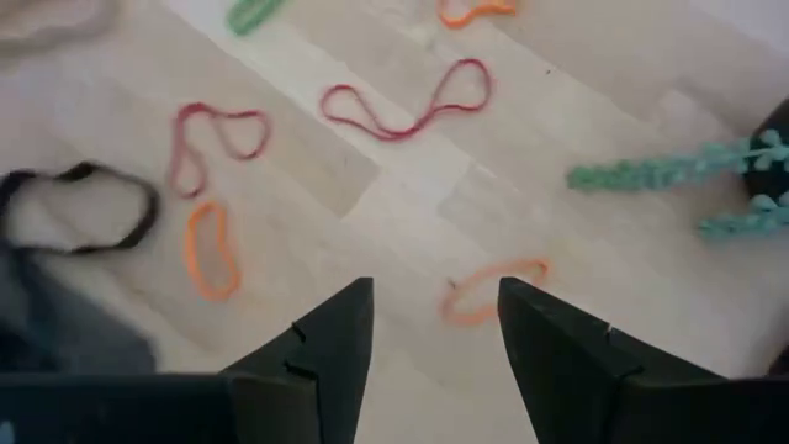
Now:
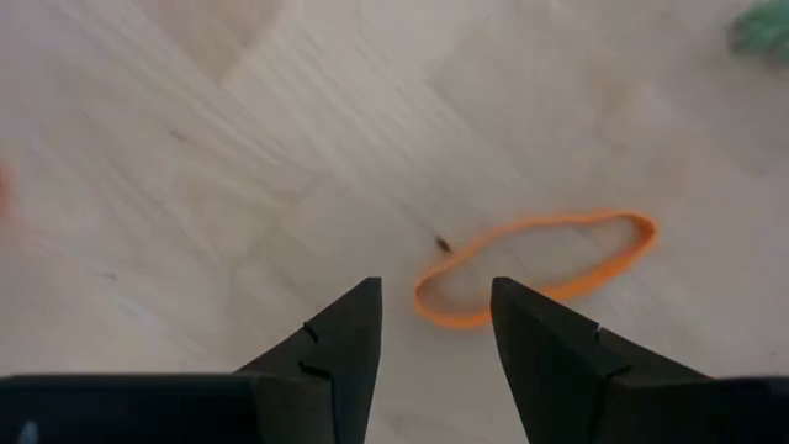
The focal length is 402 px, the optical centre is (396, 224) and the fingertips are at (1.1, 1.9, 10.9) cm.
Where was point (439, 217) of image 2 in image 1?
[446, 271]
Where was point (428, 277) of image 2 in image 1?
[447, 302]
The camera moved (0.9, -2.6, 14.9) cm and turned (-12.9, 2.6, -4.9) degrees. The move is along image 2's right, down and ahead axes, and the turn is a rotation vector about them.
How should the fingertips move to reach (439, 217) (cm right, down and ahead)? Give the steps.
Match in image 1: (446, 271)
Lens distortion: small
Corrected for the turn = (446, 271) rotated by (12.9, -2.6, 4.9) degrees = (427, 183)
Disparity in y = 183 - 217 = -34 px
Pixels from centre = 183 - 224 = -41 px
Depth = (focal length · move down - pixels from centre · move ahead) / disparity = (402 · (-2.6) - (-41) · 14.9) / (-34) = (-1045.2 - (-610.9)) / (-34) = -434.3 / (-34) = 12.8 cm
Right of the camera = (x - centre x) · depth / focal length = (439 - 396) · 12.8 / 402 = 1.4 cm
Down from the camera = (y - centre y) · depth / focal length = (217 - 224) · 12.8 / 402 = -0.2 cm
From the fingertips = (right, down, depth) - fingertips = (1.4, -0.2, 12.8) - (1.1, 1.9, 10.9) = (0.3, -2.1, 1.9) cm
Between the fingers? no
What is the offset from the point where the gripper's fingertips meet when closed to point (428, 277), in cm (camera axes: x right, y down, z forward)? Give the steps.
Match in image 1: (447, 302)
Lens distortion: small
Corrected for the turn = (447, 302) rotated by (12.9, -2.6, 4.9) degrees = (425, 214)
Disparity in y = 214 - 277 = -63 px
Pixels from centre = 214 - 224 = -10 px
Depth = (focal length · move down - pixels from centre · move ahead) / disparity = (402 · (-2.6) - (-10) · 14.9) / (-63) = (-1045.2 - (-149)) / (-63) = -896.2 / (-63) = 14.2 cm
Right of the camera = (x - centre x) · depth / focal length = (428 - 396) · 14.2 / 402 = 1.1 cm
Down from the camera = (y - centre y) · depth / focal length = (277 - 224) · 14.2 / 402 = 1.9 cm
From the fingertips = (right, down, depth) - fingertips = (1.1, 1.9, 14.2) - (1.1, 1.9, 10.9) = (0.0, 0.0, 3.3) cm
Between the fingers? no
